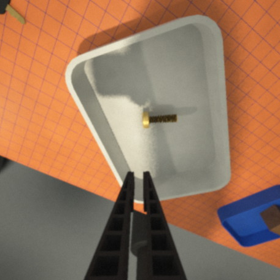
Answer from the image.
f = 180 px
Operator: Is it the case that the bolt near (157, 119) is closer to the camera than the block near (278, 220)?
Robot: yes
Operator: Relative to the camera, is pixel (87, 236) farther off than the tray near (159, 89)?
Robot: yes
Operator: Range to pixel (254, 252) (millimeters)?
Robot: 463mm
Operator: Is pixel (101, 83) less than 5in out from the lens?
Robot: no
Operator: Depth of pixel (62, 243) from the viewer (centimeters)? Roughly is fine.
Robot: 230cm
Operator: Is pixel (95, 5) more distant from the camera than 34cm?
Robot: no
